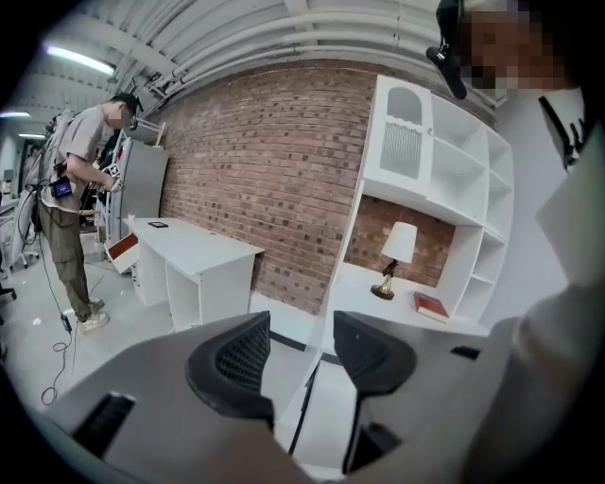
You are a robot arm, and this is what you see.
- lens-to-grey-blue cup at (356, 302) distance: Not in the image.
